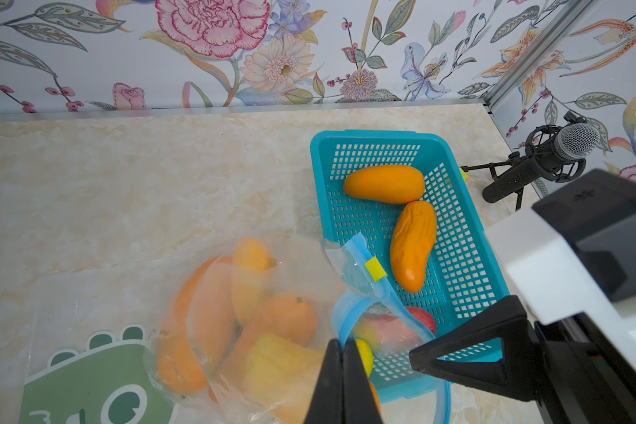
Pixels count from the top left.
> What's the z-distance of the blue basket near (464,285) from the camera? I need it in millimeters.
Roughly 417 millimeters
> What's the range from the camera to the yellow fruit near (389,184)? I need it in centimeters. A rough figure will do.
Roughly 43 centimeters
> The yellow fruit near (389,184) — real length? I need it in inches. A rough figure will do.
Roughly 6 inches
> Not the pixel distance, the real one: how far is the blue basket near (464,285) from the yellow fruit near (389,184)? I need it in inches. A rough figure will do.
Roughly 8 inches
